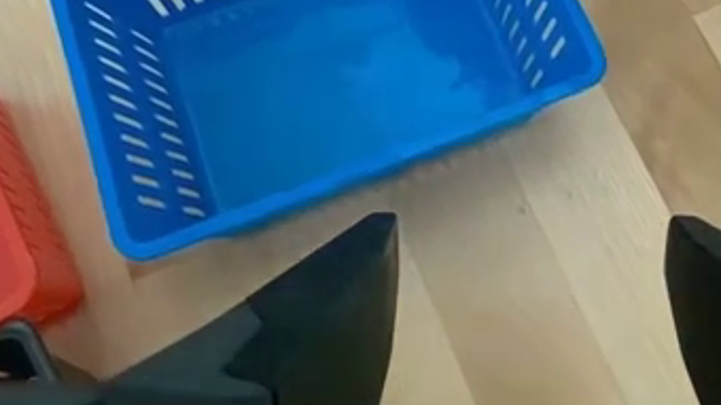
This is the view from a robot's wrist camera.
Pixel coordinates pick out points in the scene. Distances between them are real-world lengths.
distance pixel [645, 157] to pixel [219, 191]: 15.9 cm
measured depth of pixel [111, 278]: 26.4 cm
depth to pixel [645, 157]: 24.6 cm
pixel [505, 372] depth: 23.9 cm
